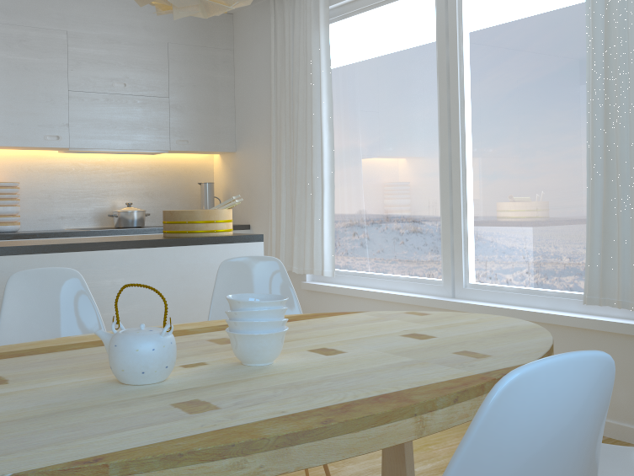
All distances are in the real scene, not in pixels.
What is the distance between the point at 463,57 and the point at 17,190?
10.6ft

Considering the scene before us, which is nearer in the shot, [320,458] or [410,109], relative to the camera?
[320,458]

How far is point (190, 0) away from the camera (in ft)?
5.81

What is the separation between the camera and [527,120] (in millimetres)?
3930

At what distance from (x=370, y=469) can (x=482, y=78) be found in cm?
221

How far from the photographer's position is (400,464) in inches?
85.8

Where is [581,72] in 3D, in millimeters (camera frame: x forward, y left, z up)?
(3662, -1292, 813)

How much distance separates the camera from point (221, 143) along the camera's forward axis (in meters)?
6.06

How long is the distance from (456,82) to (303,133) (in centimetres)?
132

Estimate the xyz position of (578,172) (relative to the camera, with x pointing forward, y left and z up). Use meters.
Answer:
(3.71, -1.28, 0.33)

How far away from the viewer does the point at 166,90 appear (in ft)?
18.9

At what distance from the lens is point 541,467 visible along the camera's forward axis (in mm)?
1010

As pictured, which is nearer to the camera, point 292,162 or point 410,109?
point 410,109

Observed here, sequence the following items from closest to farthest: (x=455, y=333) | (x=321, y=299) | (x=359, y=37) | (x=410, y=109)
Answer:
(x=455, y=333), (x=410, y=109), (x=359, y=37), (x=321, y=299)

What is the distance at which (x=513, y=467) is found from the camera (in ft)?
3.21

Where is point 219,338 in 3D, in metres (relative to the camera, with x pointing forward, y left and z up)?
(2.14, 0.28, -0.29)

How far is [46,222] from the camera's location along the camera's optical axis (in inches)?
221

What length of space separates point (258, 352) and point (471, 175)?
278 cm

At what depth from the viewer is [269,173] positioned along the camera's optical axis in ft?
18.5

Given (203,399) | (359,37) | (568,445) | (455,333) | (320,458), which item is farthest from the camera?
(359,37)

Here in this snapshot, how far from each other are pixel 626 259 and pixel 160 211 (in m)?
3.91

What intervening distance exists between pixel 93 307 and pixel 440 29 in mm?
2704

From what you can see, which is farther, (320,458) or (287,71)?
(287,71)
